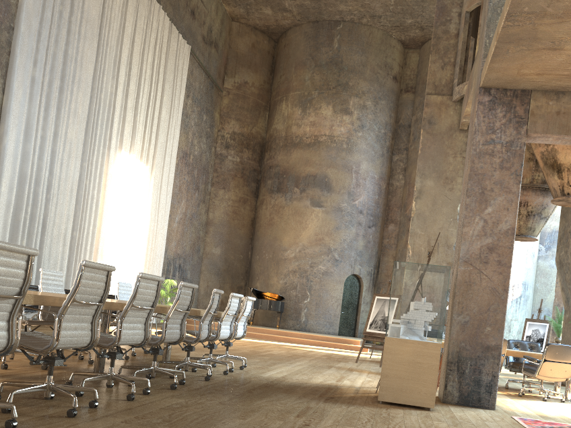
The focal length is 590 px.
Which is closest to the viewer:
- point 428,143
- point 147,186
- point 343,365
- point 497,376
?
point 497,376

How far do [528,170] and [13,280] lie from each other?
571 inches

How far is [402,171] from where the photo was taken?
907 inches

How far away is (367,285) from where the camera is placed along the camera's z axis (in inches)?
854

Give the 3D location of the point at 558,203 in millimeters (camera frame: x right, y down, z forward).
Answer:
(5382, -198, 11798)

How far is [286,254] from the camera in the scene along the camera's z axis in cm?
2137

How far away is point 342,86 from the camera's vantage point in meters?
22.1

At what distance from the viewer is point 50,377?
12.8 ft

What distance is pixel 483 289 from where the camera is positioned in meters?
7.01

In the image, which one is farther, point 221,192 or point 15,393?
point 221,192

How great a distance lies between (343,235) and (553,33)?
1544 cm

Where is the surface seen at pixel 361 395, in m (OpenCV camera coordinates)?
(0.89, 2.10, 6.66)

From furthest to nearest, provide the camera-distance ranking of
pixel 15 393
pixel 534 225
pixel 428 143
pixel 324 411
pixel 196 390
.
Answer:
pixel 534 225
pixel 428 143
pixel 196 390
pixel 324 411
pixel 15 393

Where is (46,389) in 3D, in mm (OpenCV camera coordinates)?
(-1617, 1174, 3874)

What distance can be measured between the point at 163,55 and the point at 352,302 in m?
10.4

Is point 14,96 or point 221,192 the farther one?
point 221,192

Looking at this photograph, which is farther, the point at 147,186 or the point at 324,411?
the point at 147,186

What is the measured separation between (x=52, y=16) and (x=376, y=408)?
10133 millimetres

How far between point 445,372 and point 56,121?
9.32 m

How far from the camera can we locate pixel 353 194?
21.6 metres

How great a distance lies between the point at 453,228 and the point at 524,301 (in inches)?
323

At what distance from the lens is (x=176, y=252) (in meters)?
19.5

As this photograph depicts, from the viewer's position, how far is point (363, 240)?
853 inches
